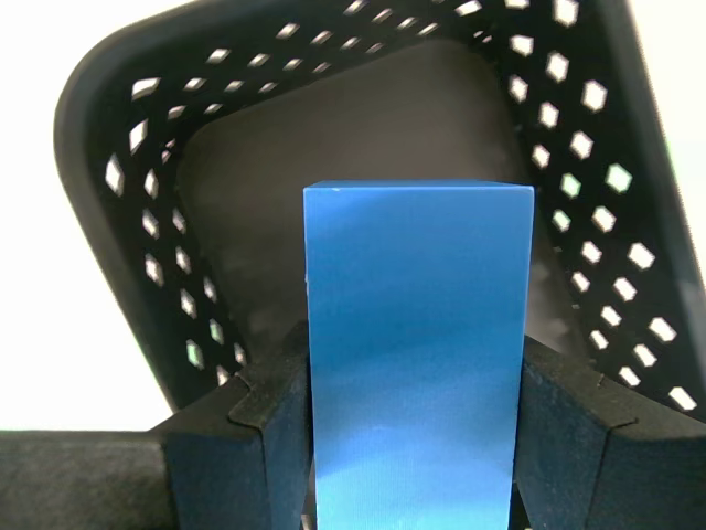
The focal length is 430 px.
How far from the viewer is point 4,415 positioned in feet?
0.488

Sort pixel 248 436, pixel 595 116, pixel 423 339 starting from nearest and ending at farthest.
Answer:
pixel 248 436 → pixel 423 339 → pixel 595 116

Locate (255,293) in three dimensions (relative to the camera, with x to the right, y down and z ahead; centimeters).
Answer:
(-3.8, 0.9, 15.5)

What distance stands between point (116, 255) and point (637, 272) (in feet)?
0.462

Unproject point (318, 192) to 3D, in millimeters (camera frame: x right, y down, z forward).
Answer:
(-8, -13, 74)

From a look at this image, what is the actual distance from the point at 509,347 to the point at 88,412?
149mm

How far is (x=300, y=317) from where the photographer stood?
15.8cm

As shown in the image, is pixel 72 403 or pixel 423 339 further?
pixel 72 403

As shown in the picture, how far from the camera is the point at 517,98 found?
15.0 cm

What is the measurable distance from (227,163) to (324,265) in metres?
0.090

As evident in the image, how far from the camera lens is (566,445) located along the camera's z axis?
68 millimetres

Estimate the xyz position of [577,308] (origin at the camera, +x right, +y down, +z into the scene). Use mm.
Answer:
(83, 16, 167)

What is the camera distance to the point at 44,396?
150 mm

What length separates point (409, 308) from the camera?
0.256 ft

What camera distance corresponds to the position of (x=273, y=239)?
15.4 cm

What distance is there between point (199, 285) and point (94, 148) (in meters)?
0.052

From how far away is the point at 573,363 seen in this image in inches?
3.13

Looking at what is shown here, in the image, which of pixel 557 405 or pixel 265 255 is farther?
pixel 265 255

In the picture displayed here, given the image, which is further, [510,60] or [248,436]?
[510,60]

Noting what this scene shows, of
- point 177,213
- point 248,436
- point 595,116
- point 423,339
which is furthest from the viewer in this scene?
point 177,213

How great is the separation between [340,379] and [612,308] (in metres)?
0.111

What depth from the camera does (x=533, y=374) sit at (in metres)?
0.078

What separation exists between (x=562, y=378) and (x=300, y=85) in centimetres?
12.3
